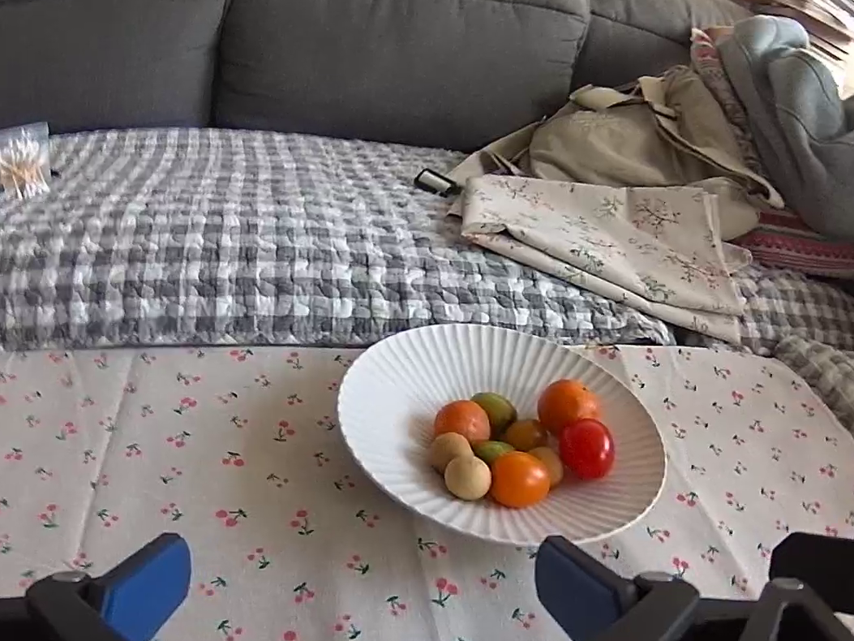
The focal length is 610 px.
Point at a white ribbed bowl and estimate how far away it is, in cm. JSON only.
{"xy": [396, 381], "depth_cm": 41.2}
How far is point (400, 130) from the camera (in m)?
0.860
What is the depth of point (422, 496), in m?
0.322
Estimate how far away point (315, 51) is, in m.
0.818
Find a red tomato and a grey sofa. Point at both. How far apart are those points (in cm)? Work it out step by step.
Red tomato: at (587, 448), depth ~ 34.9 cm
Grey sofa: at (240, 16), depth ~ 81.9 cm
Offset in the image plane ~ 72.8 cm
Depth offset = 81.9 - 34.9 = 47.0 cm
Distance = sqrt(offset in the image plane**2 + depth offset**2) = sqrt(72.8**2 + 47.0**2) = 86.7 cm
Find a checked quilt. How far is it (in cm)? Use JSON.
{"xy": [208, 260], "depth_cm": 48.3}
